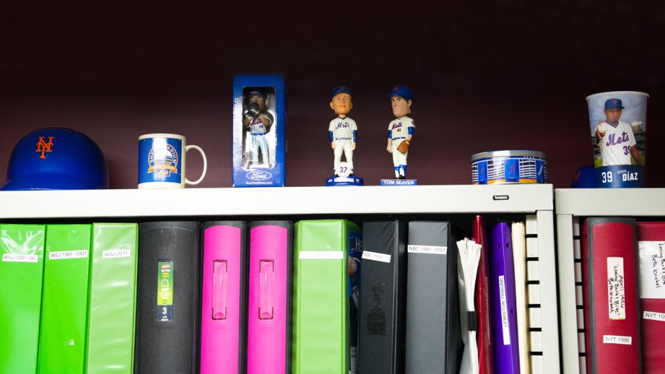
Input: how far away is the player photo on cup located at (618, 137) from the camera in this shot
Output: ~181 cm
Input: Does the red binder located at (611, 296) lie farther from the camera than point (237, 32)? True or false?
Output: False
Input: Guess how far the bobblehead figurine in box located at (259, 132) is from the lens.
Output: ~195 cm
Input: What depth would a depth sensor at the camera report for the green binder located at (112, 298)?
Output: ~178 cm
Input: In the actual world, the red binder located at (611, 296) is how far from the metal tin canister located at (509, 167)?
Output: ~28 cm
